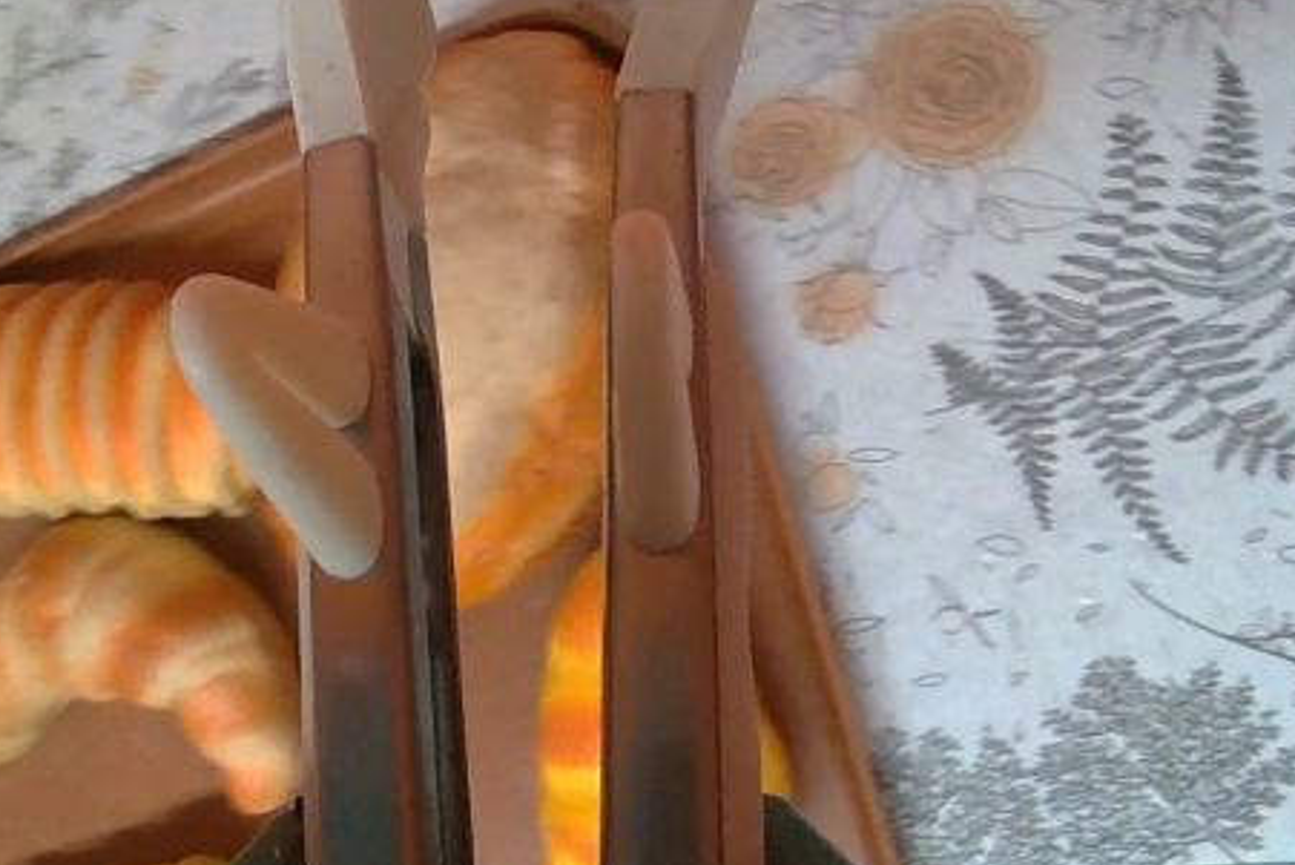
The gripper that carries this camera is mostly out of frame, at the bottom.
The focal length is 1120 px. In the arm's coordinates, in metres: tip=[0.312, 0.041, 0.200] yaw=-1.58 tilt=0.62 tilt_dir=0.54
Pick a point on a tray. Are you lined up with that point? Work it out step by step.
Tray: pixel (4, 831)
Spot straight below the gripper: (533, 856)
Error right in the image ≈ -0.246 m
Error up in the image ≈ -0.064 m, after correcting for the viewing angle (in raw pixels, the point is above the landing spot)
Image right, in the arm's axes = (cos(yaw), sin(yaw)) = (cos(-1.58), sin(-1.58)) = (-0.009, -1.000)
Image up, in the arm's axes = (-sin(yaw), cos(yaw)) = (1.000, -0.009)
Move = error right · image right + error up · image up = -0.246 · (-0.009, -1.000) + (-0.064) · (1.000, -0.009) = (-0.062, 0.247) m
New position = tip + move = (0.312, 0.041) + (-0.062, 0.247) = (0.250, 0.288) m
Length of the move = √((-0.062)² + 0.247²) = 0.255 m
Lined up (within 0.02 m)? 0.255 ≥ 0.02, so no
